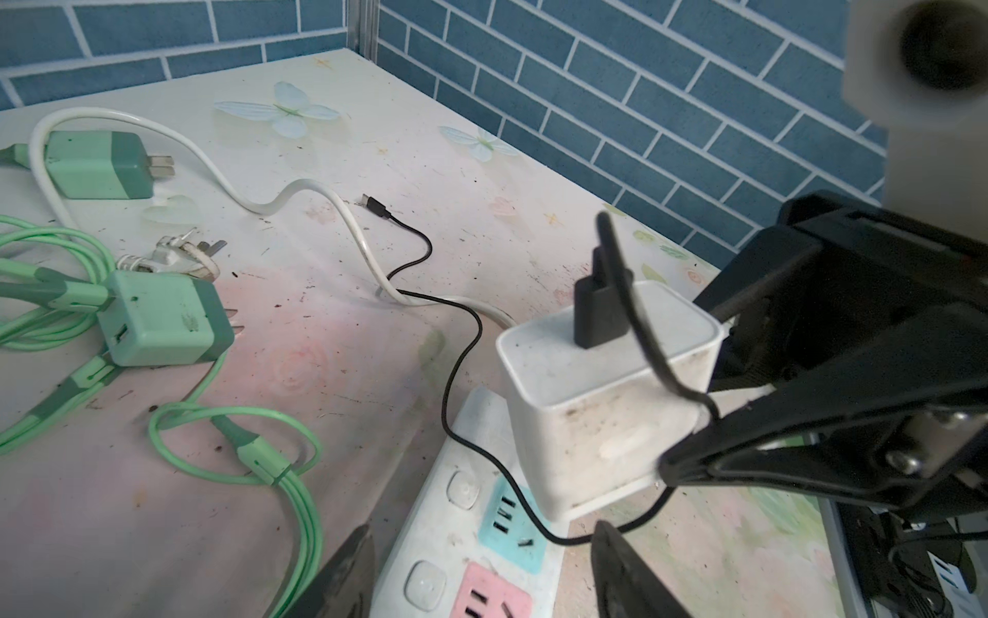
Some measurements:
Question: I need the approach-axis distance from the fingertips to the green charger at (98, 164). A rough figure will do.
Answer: 20 cm

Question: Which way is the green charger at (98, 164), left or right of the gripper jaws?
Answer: left

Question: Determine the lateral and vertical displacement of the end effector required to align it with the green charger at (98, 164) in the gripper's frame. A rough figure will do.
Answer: 25 cm to the left and 8 cm up

